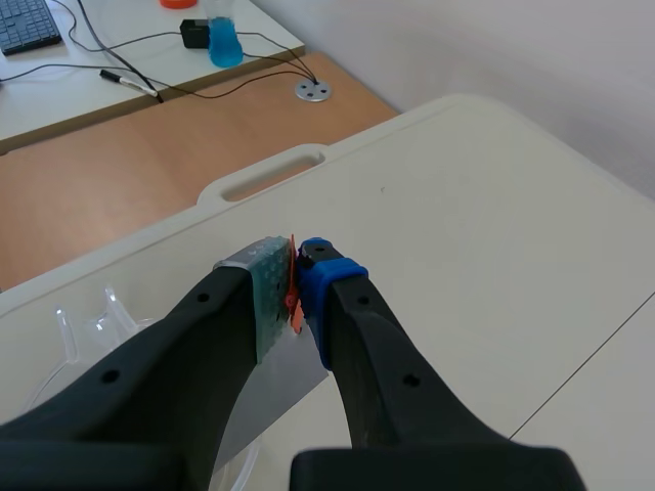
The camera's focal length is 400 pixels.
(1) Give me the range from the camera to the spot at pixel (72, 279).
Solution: ~11.1 inches
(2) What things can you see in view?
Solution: Gripper fingers, cutting-board-like panel, clear plastic container, keyboard, cables, blue object
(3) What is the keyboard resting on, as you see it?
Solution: The white surface
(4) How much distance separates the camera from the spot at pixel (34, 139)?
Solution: ~26.8 inches
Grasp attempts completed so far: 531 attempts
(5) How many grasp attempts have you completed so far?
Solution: I have completed 531 grasp attempts so far.
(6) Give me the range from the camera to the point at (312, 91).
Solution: ~31.2 inches
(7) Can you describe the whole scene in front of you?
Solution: My two dark gripper fingers are closed together, with a small reddish-orange item between their tips, above a large off-white board with a handle slot. A clear plastic container sits below and to the left. Behind the board are a wood-coloured surface and a white surface holding a keyboard, some cables and a blue object.
